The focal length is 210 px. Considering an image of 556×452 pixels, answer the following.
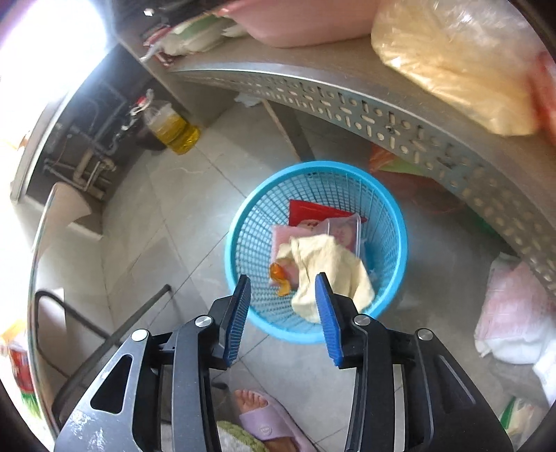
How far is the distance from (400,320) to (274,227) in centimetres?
31.5

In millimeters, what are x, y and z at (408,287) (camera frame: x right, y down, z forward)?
(254, 122, 375)

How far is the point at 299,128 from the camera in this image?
1.425 feet

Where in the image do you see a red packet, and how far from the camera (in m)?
(313, 212), 0.361 m

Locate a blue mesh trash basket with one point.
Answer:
(389, 223)

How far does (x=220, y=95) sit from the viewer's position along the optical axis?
803 millimetres

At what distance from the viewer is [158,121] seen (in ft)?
2.349

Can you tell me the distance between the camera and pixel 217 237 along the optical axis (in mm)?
605

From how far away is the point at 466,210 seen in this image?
1.192 feet

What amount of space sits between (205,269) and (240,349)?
24.9 cm

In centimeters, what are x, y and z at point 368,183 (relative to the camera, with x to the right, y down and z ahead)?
(11.4, -6.3, 27.4)

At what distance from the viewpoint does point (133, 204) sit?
911 millimetres

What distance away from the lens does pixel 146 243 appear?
0.741 m

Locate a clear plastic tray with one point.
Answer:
(344,229)

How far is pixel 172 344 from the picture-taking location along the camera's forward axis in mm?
65

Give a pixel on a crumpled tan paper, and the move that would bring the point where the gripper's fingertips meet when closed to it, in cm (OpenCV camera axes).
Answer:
(330, 264), offset (5.9, 1.2, 14.8)

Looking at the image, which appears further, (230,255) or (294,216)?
(294,216)

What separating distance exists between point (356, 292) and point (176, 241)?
2.047ft

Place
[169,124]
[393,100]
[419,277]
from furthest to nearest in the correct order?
[169,124], [419,277], [393,100]

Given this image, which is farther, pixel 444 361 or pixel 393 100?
pixel 393 100

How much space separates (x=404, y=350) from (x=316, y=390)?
1.407 ft
